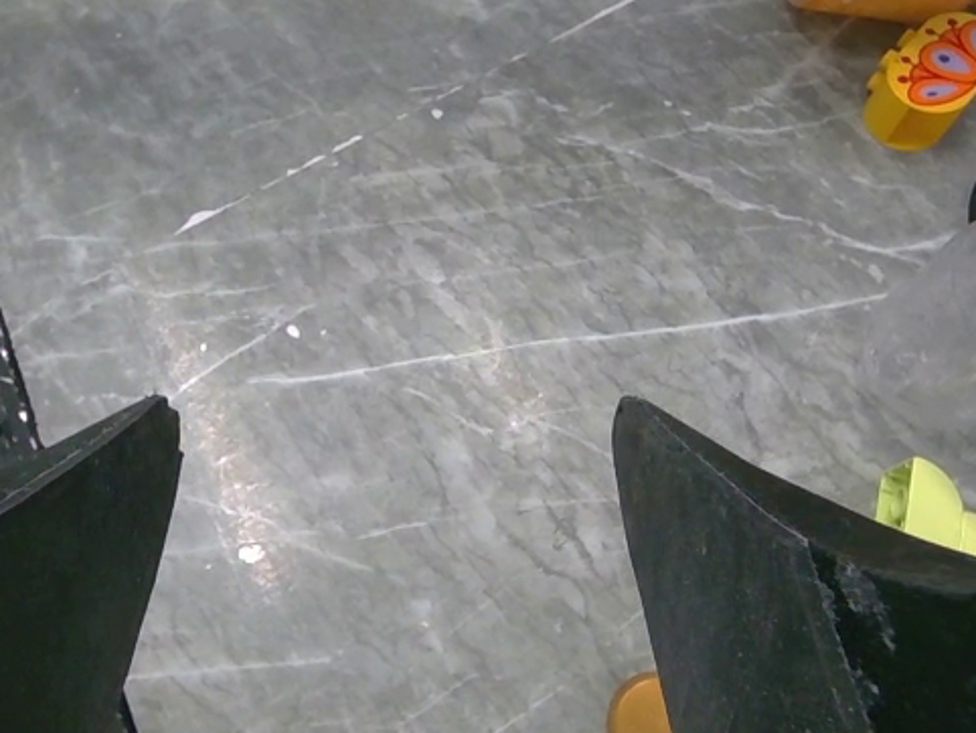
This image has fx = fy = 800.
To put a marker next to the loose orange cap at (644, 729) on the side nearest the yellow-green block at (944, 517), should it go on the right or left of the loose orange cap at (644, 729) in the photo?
right
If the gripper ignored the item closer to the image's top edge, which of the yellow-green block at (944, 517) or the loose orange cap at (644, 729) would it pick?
the loose orange cap
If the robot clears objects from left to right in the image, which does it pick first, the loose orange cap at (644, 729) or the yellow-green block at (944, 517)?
the loose orange cap
